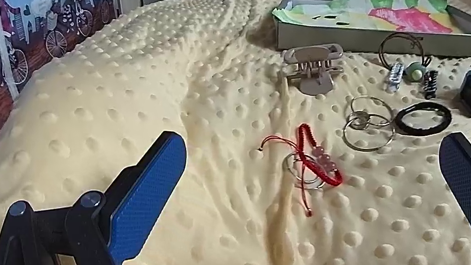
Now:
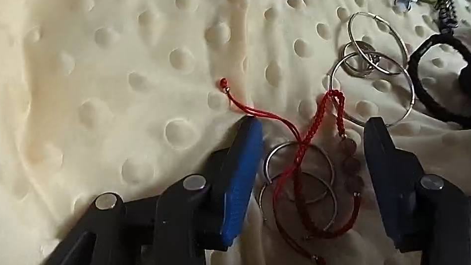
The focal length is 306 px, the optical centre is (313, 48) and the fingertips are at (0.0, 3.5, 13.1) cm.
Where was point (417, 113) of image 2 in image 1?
[394, 142]
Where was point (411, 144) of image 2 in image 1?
[385, 157]
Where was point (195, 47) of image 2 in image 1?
[264, 119]
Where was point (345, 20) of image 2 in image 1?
[350, 101]
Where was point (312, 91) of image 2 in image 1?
[329, 136]
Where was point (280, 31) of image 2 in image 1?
[309, 110]
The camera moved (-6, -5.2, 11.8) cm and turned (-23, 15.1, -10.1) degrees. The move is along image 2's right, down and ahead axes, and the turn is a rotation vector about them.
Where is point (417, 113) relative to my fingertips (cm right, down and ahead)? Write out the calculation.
In image 1: (394, 142)
Lens distortion: small
Without the rotation = (394, 142) rotated by (23, -15.1, 10.1) degrees = (303, 20)
Disparity in x = 303 − 417 = -114 px
Pixels from centre = 303 − 313 = -10 px
Depth = (focal length × move right − pixels from centre × move ahead) ÷ disparity = (306 × (-6) − (-10) × 11.8) ÷ (-114) = (-1836 − (-118)) ÷ (-114) = -1718 ÷ (-114) = 15.1 cm
Right of the camera ≈ 5.5 cm
Down from the camera ≈ 3.4 cm
From the fingertips = (right, down, depth) − fingertips = (5.5, 3.4, 15.1) − (0.0, 3.5, 13.1) = (5.5, -0.1, 2.0) cm
Between the fingers? no
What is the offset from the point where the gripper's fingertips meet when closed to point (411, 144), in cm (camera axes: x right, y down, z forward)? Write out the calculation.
In image 1: (385, 157)
Lens distortion: noticeable, but triangulation still works here
Without the rotation = (385, 157) rotated by (23, -15.1, 10.1) degrees = (293, 32)
Disparity in x = 293 − 411 = -118 px
Pixels from centre = 293 − 313 = -20 px
Depth = (focal length × move right − pixels from centre × move ahead) ÷ disparity = (306 × (-6) − (-20) × 11.8) ÷ (-118) = (-1836 − (-236)) ÷ (-118) = -1600 ÷ (-118) = 13.6 cm
Right of the camera ≈ 4.7 cm
Down from the camera ≈ 4.6 cm
From the fingertips = (right, down, depth) − fingertips = (4.7, 4.6, 13.6) − (0.0, 3.5, 13.1) = (4.7, 1.1, 0.5) cm
Between the fingers? maybe
